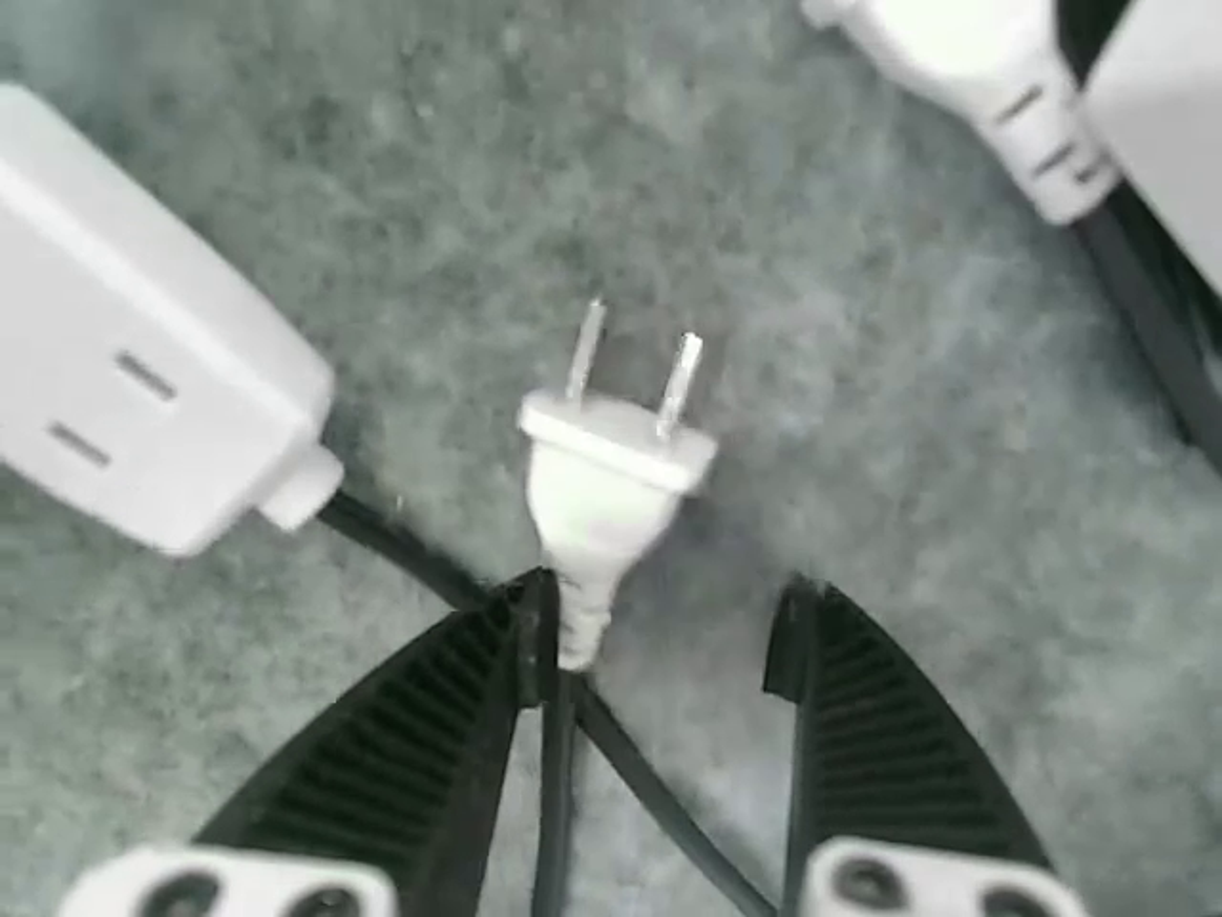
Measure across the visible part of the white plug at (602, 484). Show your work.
Real size ≈ 2.0 cm
Endpoints: (533, 443), (667, 524)
Apparent size = √((667 - 533)² + (524 - 443)²) = 157 px
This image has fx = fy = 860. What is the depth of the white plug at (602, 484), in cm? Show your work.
Distance from the camera = focal length × real size / apparent size = 860 × 2.0 / 157 = 11.0 cm
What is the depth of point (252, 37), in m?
0.097
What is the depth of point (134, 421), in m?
0.094
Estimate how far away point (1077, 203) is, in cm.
9.5
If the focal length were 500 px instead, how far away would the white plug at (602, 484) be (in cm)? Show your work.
Distance from the camera = focal length × real size / apparent size = 500 × 2.0 / 157 = 6.4 cm
